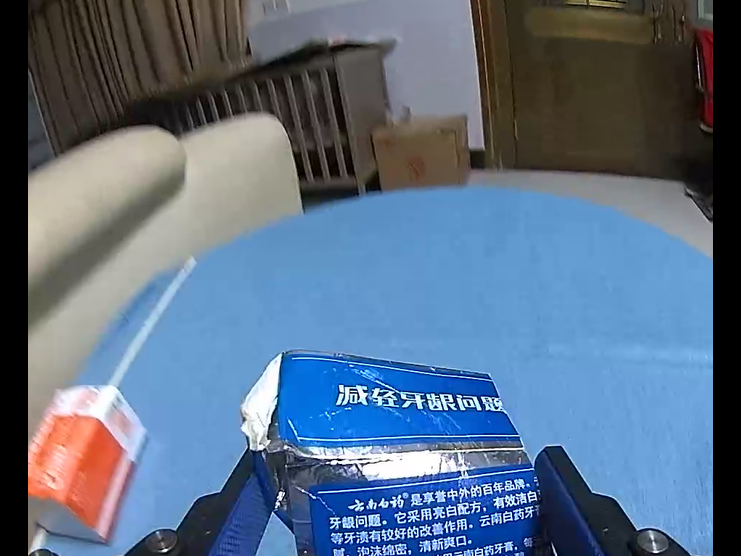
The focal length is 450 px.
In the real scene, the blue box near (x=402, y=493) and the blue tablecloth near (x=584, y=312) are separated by 0.39 m, point to point.
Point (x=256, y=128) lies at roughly 0.99 m from the camera.
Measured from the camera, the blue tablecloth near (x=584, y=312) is 0.42 m away.
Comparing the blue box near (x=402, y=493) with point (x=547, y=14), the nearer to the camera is the blue box near (x=402, y=493).
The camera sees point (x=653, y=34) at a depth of 1.83 m.
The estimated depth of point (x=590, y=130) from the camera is 2.31 m.
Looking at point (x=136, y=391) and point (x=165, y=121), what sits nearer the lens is point (x=136, y=391).
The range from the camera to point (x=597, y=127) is 2.28 m.
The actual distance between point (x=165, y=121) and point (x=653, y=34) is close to 2.80 m.
